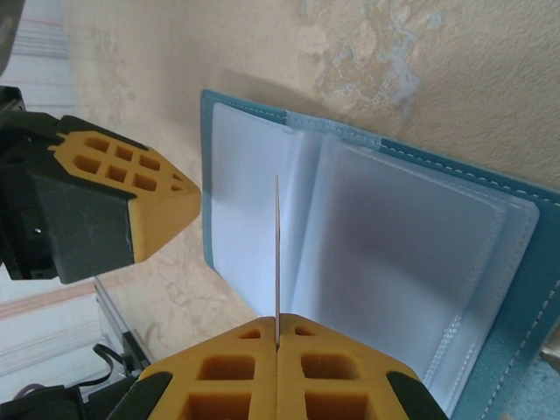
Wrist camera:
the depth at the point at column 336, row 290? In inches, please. 5.2 in
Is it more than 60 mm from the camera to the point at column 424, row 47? yes
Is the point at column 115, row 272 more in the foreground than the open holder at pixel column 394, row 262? no
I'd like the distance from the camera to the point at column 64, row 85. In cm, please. 53.4 cm
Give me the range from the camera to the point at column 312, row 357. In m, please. 0.072 m
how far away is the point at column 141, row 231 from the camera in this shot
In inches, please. 5.7 in
